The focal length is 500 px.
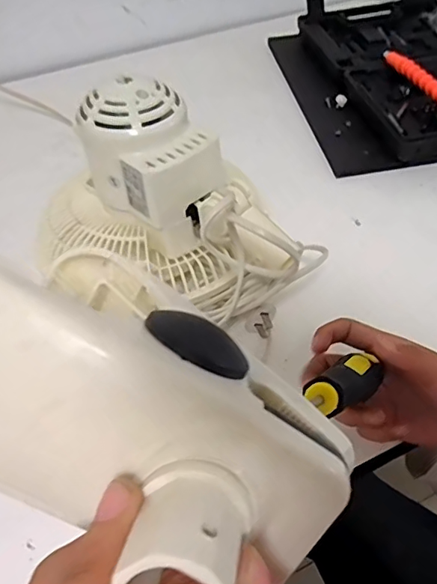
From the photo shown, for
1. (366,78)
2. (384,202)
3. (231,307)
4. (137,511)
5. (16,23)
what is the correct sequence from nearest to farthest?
(137,511)
(231,307)
(384,202)
(366,78)
(16,23)

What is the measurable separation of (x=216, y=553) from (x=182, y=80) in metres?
0.740

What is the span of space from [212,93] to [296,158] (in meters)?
0.202

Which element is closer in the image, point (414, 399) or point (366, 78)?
point (414, 399)

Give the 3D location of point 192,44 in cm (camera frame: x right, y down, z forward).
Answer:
(-3.4, -36.2, 80.7)

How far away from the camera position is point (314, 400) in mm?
241

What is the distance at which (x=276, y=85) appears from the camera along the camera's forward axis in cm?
69.6

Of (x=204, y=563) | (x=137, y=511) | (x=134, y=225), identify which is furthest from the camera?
(x=134, y=225)

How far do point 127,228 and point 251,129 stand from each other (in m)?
0.283

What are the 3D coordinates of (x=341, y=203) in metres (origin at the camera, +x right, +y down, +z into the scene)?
(0.128, -0.089, 0.521)

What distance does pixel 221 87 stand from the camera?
0.730m

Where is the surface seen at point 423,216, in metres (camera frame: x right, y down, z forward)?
(0.208, -0.075, 0.504)

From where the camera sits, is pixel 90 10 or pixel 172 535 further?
pixel 90 10

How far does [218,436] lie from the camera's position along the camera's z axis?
0.397 ft

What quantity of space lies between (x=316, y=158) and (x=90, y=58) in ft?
1.255

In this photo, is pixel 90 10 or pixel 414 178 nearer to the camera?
pixel 414 178

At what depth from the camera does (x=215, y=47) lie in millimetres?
797

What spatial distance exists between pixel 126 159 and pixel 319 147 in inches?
11.05

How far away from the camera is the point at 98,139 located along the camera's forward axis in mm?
394

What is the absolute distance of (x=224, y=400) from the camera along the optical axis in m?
0.128

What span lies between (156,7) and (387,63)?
1.136 ft

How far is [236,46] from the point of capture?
78.9 cm

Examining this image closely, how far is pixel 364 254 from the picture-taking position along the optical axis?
47.8cm
